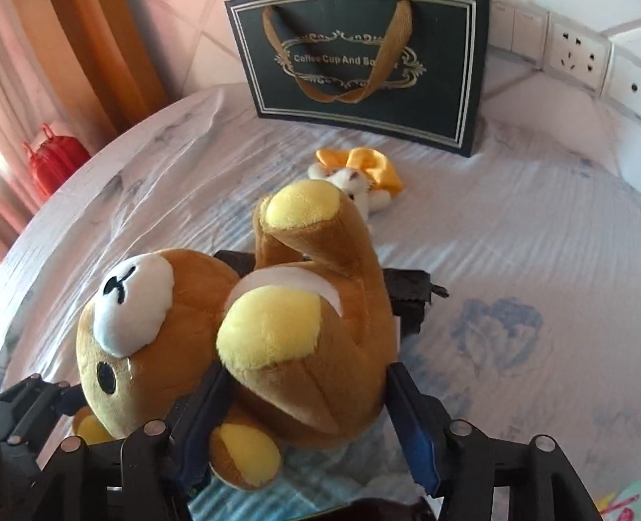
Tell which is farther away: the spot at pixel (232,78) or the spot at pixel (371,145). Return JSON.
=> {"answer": "spot at pixel (232,78)"}
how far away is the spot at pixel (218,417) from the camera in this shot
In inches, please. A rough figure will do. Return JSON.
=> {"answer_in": 3}
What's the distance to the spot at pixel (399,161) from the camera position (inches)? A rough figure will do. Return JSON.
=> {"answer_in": 11}
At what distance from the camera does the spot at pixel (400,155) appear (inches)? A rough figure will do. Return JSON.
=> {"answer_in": 11}
